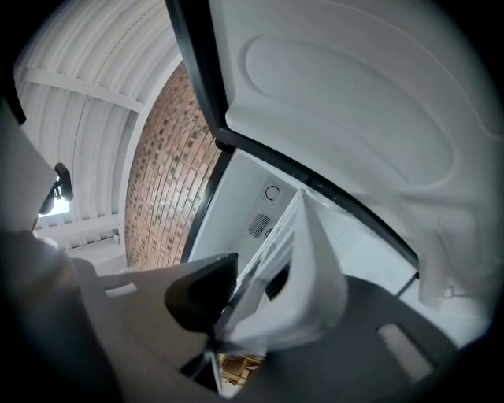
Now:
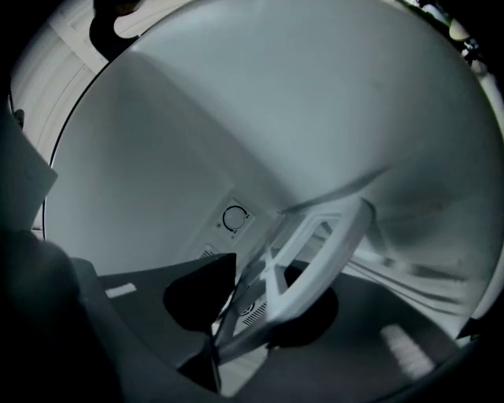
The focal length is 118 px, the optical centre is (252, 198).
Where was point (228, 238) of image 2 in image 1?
[270, 204]
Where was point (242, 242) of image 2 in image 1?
[278, 206]
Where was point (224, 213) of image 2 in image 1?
[266, 191]
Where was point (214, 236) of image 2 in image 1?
[262, 204]
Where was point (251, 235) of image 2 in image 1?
[283, 201]
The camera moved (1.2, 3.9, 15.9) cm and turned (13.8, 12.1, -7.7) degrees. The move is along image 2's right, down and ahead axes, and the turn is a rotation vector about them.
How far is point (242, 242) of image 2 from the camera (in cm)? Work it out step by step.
Same point in image 1: (278, 206)
Lens distortion: small
Without the rotation = (278, 206) rotated by (-13.8, -12.1, 7.7) degrees = (250, 237)
Parallax in x = 250 - 242 = 8 px, too small to triangulate
Depth by eye: about 20.0 cm
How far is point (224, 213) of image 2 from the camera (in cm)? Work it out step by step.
Same point in image 1: (266, 191)
Lens distortion: small
Without the rotation = (266, 191) rotated by (-13.8, -12.1, 7.7) degrees = (240, 220)
Parallax in x = 240 - 224 = 16 px
Pixels from centre = 240 - 252 = -12 px
Depth = (focal length * move right - pixels from centre * move ahead) / parallax = (118 * 1.2 - (-12) * 15.9) / 16 = (141.6 - (-190.8)) / 16 = 332.4 / 16 = 20.8 cm
